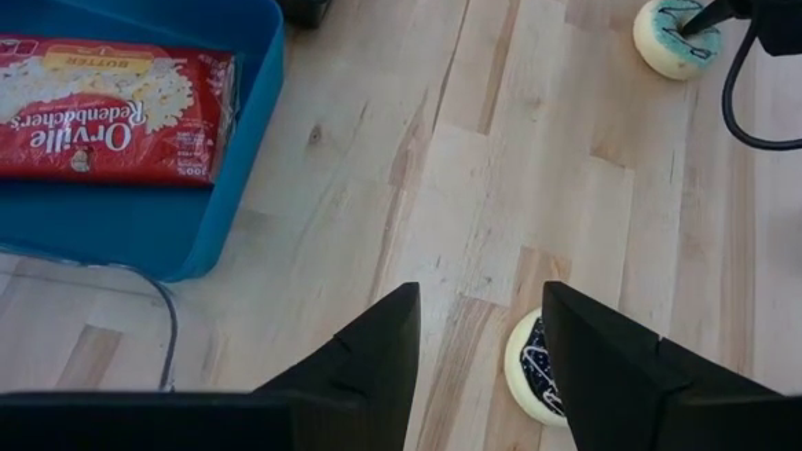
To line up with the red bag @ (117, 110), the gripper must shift left.
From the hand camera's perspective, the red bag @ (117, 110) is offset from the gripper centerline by 2.5 centimeters up.
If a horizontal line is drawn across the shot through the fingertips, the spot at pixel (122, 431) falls below it.
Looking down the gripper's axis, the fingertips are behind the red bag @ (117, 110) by 18.8 centimeters.
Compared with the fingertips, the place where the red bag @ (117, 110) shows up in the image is higher.
